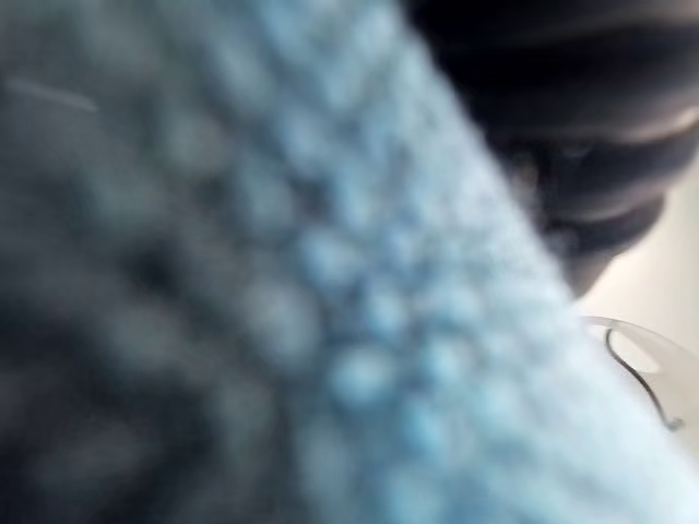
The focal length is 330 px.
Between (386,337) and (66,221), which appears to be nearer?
(66,221)

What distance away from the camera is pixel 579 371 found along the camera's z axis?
0.064 meters

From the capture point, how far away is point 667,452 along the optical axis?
84 millimetres

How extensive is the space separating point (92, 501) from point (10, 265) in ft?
0.074

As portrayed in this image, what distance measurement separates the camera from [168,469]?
0.101 feet

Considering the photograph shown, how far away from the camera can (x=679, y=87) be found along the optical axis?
6.9 cm

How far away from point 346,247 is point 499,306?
0.108ft

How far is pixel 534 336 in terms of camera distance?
62mm

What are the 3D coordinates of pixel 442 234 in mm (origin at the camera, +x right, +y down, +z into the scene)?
(15, -7, 60)

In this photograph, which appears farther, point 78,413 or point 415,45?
point 415,45

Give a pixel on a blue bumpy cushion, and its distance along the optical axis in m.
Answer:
[273,306], 0.043 m

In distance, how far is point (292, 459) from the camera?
36 millimetres

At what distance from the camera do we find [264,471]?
3.5cm

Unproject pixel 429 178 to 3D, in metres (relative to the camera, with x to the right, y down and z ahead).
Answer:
(0.013, -0.018, 0.062)

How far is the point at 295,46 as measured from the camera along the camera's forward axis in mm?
45

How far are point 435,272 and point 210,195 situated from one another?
4.3cm
